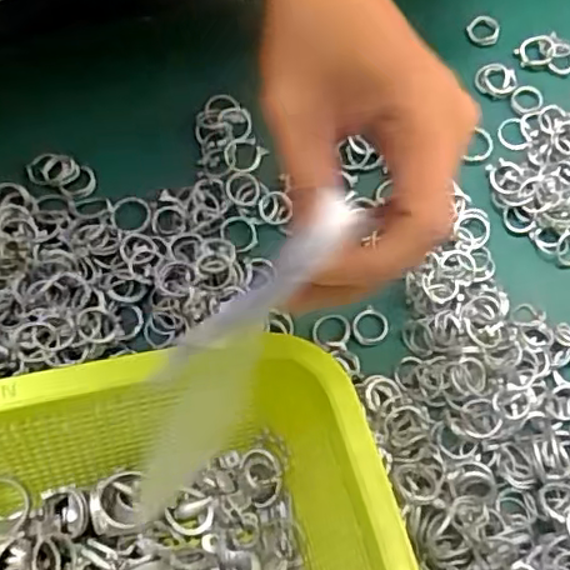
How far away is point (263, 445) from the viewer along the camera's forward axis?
32.9 centimetres

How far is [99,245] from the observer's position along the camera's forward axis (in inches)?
16.51

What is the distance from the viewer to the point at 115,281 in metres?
0.411

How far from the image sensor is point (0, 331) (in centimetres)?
39.9

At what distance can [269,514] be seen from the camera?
0.321m

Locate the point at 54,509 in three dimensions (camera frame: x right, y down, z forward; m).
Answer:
(-0.094, 0.093, 0.307)

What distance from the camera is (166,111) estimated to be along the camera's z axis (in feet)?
1.611

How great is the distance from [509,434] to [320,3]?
0.240m

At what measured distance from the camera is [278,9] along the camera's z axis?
0.744 ft

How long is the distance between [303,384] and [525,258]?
18.4 cm

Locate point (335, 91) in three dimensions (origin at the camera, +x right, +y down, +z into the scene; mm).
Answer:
(16, -58, 211)

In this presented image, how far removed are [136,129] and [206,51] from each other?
72mm

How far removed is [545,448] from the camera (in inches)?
14.29

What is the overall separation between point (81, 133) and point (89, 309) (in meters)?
0.141

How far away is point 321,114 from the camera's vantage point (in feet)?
0.702

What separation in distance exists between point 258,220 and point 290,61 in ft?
0.669

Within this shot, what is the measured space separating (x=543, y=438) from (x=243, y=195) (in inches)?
8.67

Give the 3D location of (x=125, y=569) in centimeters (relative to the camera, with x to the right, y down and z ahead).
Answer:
(-6.3, 11.6, 29.8)
